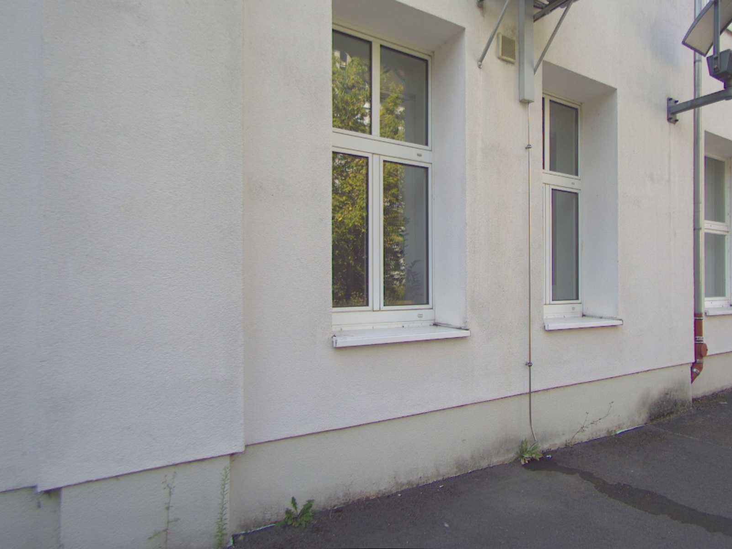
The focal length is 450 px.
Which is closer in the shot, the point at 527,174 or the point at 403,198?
the point at 527,174

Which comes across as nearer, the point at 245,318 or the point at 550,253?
the point at 245,318

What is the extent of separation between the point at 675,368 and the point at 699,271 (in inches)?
89.6

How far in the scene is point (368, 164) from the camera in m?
3.49

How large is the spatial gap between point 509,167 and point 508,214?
15.2 inches

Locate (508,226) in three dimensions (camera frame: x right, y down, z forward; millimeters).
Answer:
(1176, -377, 3678)

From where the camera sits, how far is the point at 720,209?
6.92 meters

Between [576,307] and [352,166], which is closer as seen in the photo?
[352,166]

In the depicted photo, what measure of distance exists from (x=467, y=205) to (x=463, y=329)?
0.92 meters

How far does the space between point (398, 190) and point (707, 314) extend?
206 inches

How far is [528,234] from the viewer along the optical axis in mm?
3791

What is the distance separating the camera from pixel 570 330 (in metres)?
4.52

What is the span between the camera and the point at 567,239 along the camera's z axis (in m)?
5.01

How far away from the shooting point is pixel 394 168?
361cm

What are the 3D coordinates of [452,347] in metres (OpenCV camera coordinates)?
(0.64, 0.51, 3.29)

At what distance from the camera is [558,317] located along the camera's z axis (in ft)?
15.0

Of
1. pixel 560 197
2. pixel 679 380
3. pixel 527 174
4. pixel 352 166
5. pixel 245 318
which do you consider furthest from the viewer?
pixel 679 380

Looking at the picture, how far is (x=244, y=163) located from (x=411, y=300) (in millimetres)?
1990

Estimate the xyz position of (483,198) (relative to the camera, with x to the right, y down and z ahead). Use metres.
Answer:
(0.93, -0.57, 3.52)

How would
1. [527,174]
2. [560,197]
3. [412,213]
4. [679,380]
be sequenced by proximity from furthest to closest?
[679,380] > [560,197] > [412,213] > [527,174]

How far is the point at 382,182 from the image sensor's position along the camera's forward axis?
353 centimetres

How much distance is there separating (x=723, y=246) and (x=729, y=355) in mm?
1792

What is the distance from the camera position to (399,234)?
384 centimetres
